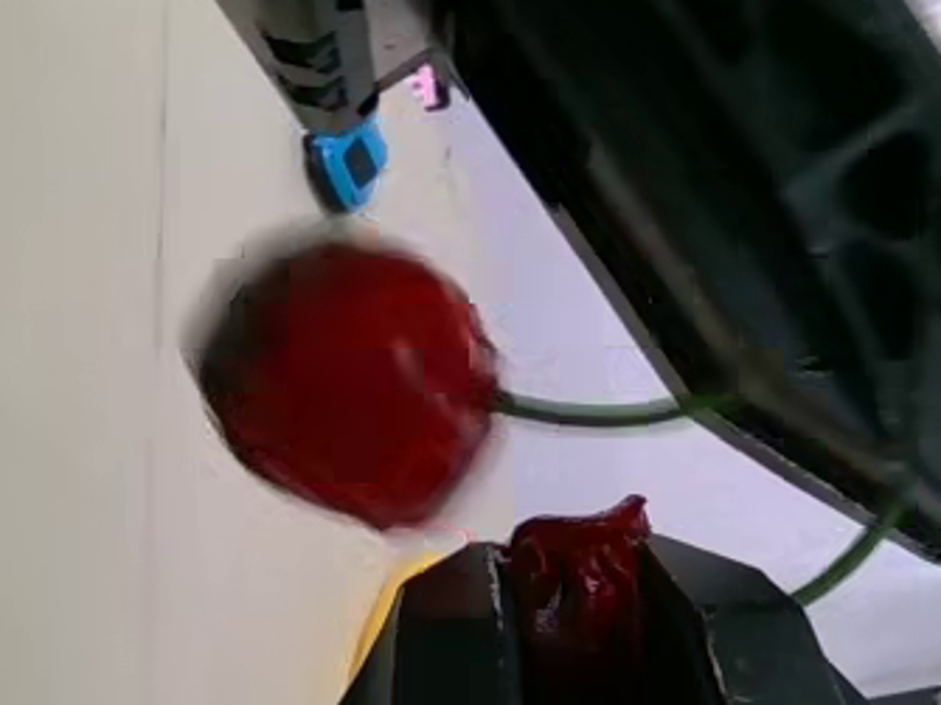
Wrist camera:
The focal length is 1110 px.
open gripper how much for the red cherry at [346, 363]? 2.5cm
